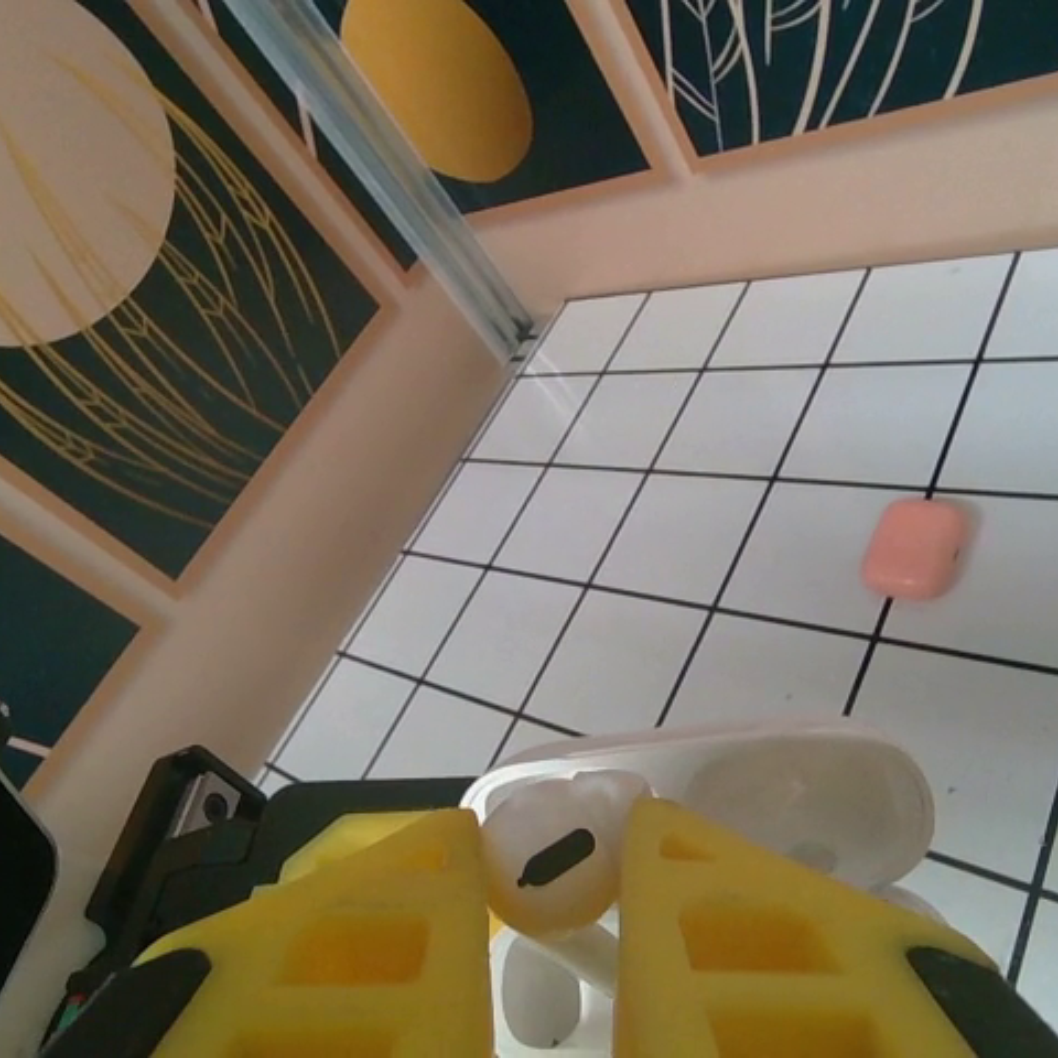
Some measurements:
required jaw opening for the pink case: 4.3 cm.
